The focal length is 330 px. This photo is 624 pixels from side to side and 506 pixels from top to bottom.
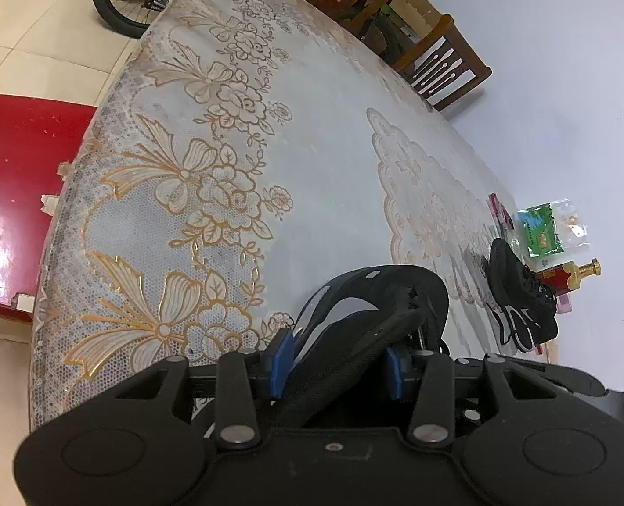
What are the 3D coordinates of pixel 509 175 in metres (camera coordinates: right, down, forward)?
(0.857, -0.349, 1.218)

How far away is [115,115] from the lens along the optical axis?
0.199 m

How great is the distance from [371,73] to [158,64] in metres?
0.449

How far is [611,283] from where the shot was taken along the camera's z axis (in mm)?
822

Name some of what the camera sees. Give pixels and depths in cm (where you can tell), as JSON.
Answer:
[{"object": "black shoe", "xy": [369, 306]}, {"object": "gold cap", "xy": [588, 269], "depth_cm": 65.1}, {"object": "green packet", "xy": [541, 233], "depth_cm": 101.8}, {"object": "bicycle wheel", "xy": [111, 5]}, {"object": "flower-patterned cloth", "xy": [326, 134], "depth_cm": 37.3}]

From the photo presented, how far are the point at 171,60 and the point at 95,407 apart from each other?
30.1 centimetres

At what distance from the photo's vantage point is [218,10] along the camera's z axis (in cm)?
32.2

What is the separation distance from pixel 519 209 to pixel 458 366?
4.480 feet

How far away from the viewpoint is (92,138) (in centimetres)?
18.3

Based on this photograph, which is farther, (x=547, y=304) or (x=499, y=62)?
(x=499, y=62)

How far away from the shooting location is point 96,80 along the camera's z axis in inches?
35.49

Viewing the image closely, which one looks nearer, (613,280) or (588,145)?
(613,280)

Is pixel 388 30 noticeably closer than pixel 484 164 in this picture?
No

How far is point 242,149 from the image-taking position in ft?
0.906

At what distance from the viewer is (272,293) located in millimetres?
248

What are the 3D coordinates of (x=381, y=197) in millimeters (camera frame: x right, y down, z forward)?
(89, -71, 409)

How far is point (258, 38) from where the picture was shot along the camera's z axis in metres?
0.354

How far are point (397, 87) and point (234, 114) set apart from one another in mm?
491
